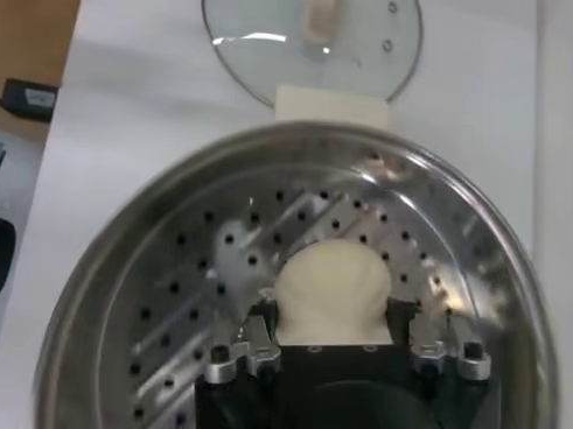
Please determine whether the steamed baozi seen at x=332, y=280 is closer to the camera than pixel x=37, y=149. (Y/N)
Y
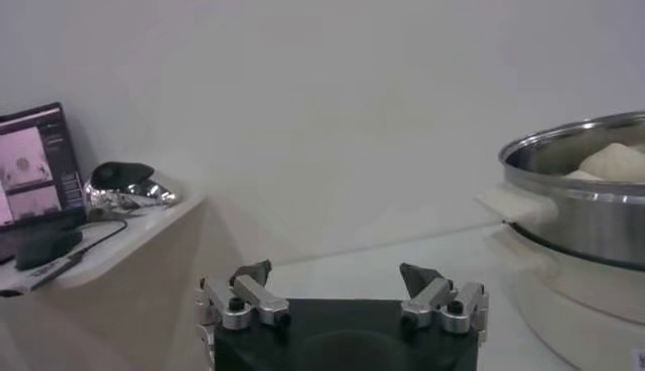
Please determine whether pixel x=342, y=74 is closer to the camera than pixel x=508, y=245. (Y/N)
N
